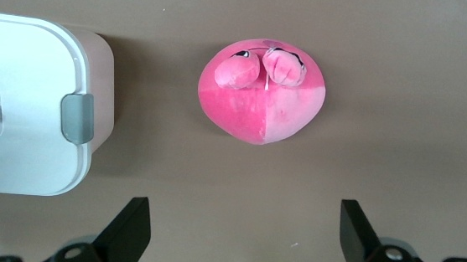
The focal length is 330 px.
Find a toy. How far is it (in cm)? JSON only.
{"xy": [262, 95], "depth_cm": 41.5}
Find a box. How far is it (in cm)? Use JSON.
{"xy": [49, 114], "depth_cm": 40.6}
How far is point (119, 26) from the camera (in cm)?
53.7
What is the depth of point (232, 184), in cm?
60.1
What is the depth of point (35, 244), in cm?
62.3
